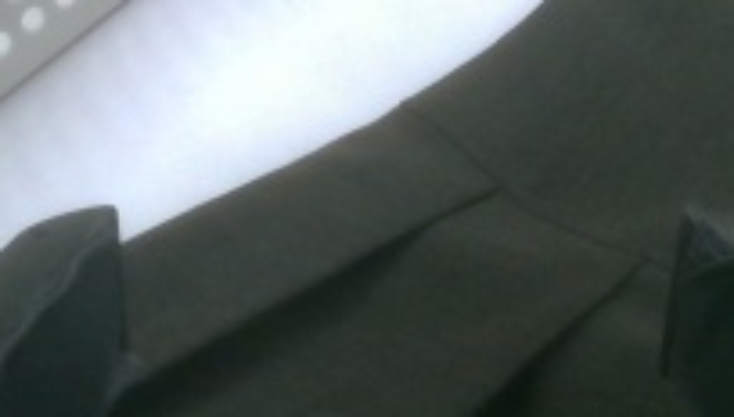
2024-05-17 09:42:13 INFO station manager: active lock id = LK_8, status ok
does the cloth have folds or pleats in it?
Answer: yes, it does
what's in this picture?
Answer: a close-up of dark pleated fabric, maybe a skirt, lying on a white surface, with dark gripper fingers at the left and right edges.
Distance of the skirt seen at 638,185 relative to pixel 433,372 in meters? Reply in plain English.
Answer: The vector from pixel 433,372 to the skirt seen at 638,185 has a length of 0.09 m.
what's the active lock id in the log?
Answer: LK_8
